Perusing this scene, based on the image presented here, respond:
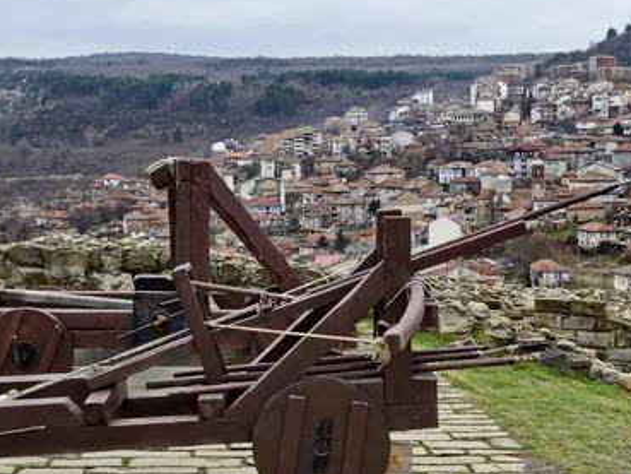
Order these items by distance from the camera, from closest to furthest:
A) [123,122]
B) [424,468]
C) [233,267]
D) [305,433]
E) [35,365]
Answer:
[305,433] < [424,468] < [35,365] < [233,267] < [123,122]

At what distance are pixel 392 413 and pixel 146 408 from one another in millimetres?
1078

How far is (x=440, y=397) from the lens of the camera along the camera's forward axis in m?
5.94

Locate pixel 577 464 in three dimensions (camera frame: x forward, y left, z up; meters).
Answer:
(4.48, -1.30, -1.13)

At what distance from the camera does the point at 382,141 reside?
3017 inches

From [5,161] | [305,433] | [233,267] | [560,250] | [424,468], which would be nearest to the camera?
[305,433]

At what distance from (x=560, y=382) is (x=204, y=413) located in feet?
13.5

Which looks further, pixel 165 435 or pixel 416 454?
pixel 416 454

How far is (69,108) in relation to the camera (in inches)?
3014

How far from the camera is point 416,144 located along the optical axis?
7713 centimetres

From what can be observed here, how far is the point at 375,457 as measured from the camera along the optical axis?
359 cm

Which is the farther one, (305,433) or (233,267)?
(233,267)

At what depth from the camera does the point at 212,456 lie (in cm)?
452

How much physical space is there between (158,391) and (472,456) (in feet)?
5.58

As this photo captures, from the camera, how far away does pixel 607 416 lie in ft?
19.3

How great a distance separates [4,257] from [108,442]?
20.0 feet

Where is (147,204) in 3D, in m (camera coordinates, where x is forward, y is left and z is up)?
(25.30, 4.82, 0.93)

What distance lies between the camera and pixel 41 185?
148 ft

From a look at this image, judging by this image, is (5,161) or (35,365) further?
(5,161)

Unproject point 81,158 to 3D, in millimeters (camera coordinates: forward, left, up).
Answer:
(57228, 15285, 5132)

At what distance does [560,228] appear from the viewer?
46029 mm

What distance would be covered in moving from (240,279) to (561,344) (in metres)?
3.29

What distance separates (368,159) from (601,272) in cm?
3075
